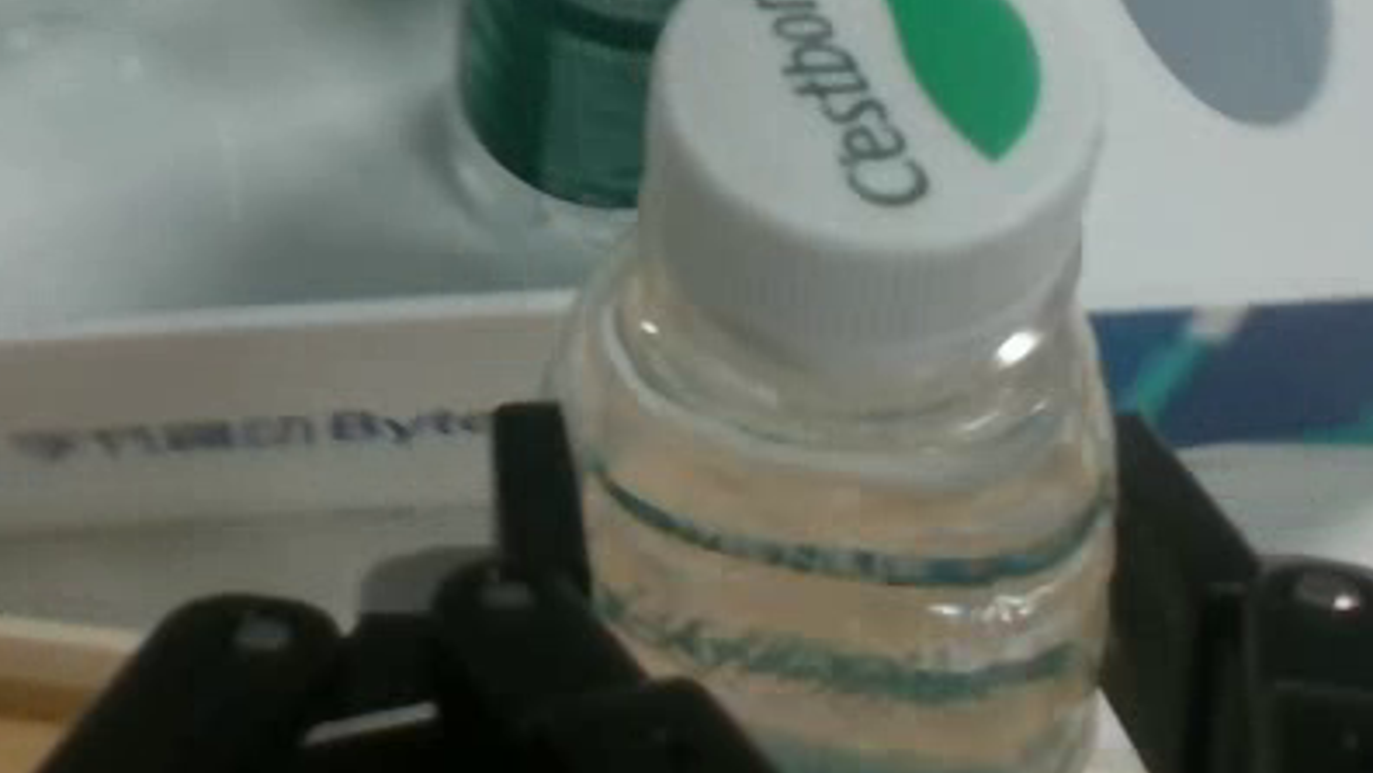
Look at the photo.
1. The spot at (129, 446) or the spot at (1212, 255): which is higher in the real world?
The spot at (1212, 255).
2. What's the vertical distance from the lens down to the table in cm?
About 37 cm.
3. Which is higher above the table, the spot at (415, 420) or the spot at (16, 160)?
The spot at (415, 420).
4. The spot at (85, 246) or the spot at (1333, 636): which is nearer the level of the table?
The spot at (85, 246).
